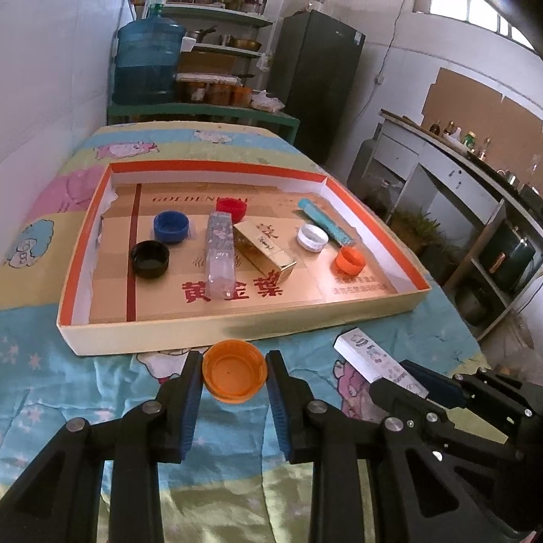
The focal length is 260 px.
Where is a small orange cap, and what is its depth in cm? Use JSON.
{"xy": [234, 366], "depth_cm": 12.1}
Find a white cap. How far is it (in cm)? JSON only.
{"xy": [311, 238], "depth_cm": 24.5}
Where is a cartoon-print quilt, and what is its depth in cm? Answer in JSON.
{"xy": [234, 489], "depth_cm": 10.2}
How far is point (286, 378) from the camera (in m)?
0.10
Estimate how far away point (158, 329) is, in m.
0.13
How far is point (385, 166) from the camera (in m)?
1.20
